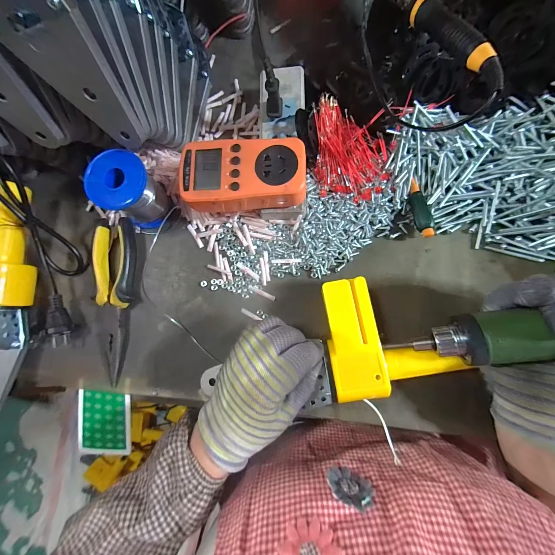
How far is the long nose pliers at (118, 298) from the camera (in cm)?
27.8
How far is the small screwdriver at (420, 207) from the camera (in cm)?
26.7
